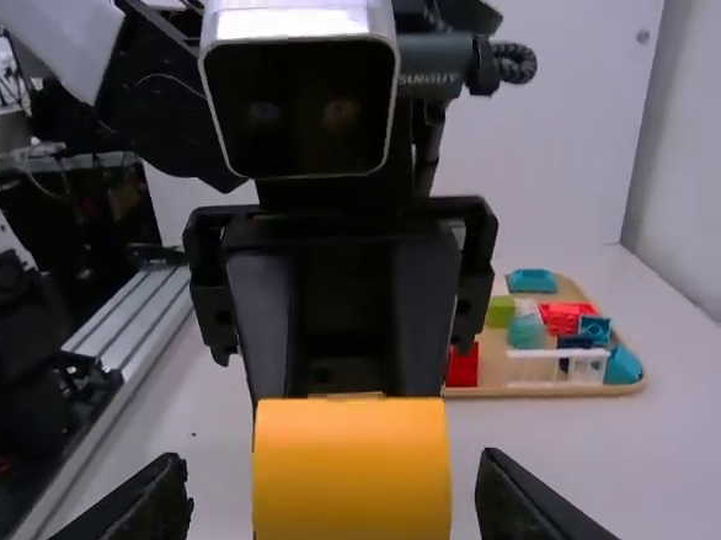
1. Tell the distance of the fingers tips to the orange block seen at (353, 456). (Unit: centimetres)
2.1 centimetres, roughly.
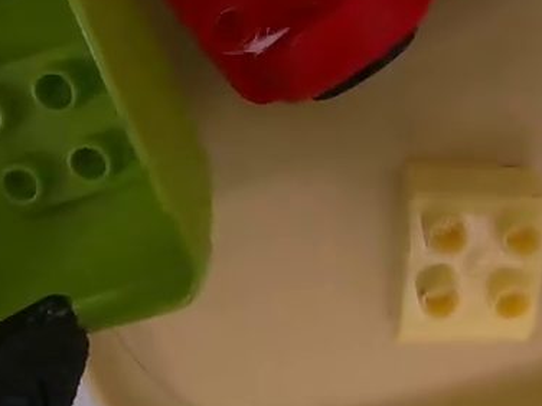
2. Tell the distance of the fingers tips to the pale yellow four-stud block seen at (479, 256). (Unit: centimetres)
4.4 centimetres, roughly.
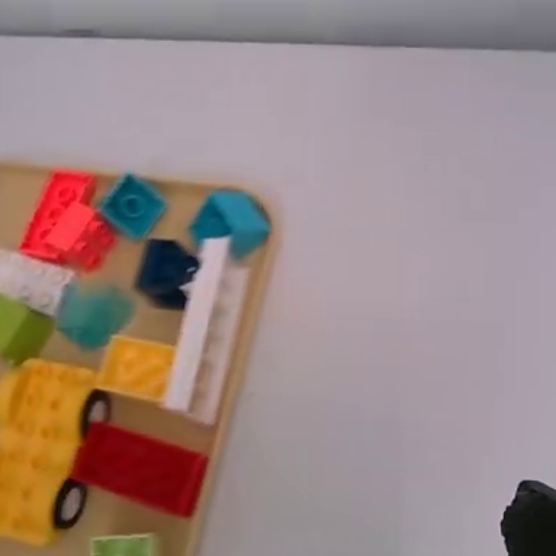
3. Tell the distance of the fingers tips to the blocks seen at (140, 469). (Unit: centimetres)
20.9 centimetres, roughly.
